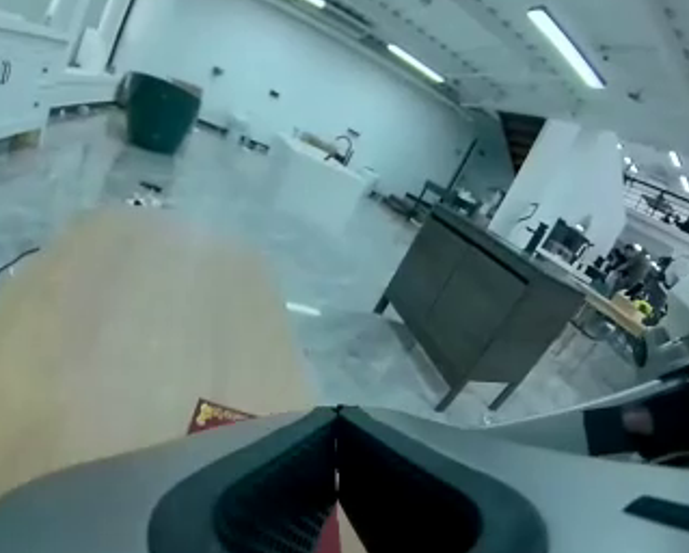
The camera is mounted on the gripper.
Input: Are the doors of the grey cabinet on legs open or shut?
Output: The grey cabinet's doors are shut.
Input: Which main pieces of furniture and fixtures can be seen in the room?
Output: Wooden table, grey cabinet, white counter with a faucet, ceiling lights
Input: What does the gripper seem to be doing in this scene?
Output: It seems to be handling something red near a light wooden tabletop.
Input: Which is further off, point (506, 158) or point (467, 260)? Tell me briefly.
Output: That's point (506, 158).
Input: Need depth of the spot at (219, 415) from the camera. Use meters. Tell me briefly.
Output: It's roughly 0.35 m from the lens.
